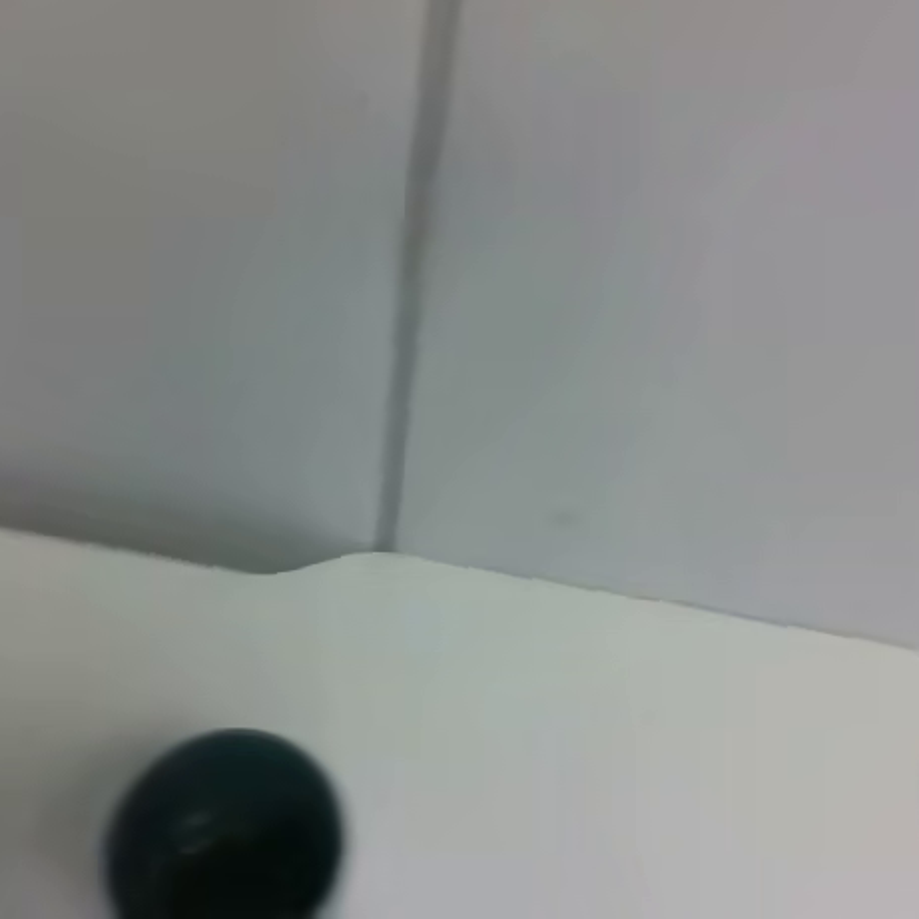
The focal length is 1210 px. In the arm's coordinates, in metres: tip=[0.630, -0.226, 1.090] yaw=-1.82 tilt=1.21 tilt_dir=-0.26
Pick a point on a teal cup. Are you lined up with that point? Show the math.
Teal cup: pixel (224, 834)
Going straight down, the gripper lands: below the image
Error right in the image ≈ -0.040 m
Error up in the image ≈ 0.126 m
Image right, in the arm's axes = (cos(yaw), sin(yaw)) = (cos(-1.82), sin(-1.82)) = (-0.247, -0.969)
Image up, in the arm's axes = (-sin(yaw), cos(yaw)) = (0.969, -0.247)
Move = error right × image right + error up × image up = -0.040 × (-0.247, -0.969) + 0.126 × (0.969, -0.247) = (0.132, 0.008) m
Target = tip + move = (0.630, -0.226) + (0.132, 0.008) = (0.762, -0.218) m
Length of the move = √(0.132² + 0.008²) = 0.132 m
Lined up (within 0.02 m)? 0.132 ≥ 0.02, so no
